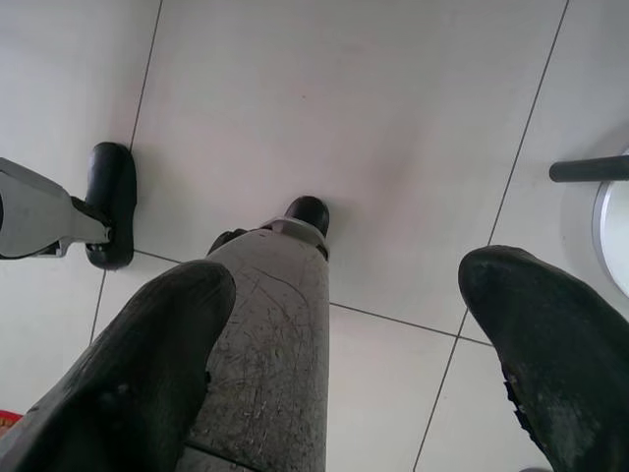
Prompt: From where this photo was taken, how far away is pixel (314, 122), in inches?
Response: I'd say 22.1 inches.

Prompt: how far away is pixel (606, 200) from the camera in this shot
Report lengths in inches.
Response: I'd say 21.9 inches.

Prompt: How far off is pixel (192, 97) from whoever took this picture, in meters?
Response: I'd say 0.570 meters.

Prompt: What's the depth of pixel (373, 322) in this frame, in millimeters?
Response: 605 millimeters, roughly.

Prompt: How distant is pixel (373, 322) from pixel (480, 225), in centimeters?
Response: Best guess: 21.1 centimeters.

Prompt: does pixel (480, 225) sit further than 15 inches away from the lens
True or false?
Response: True

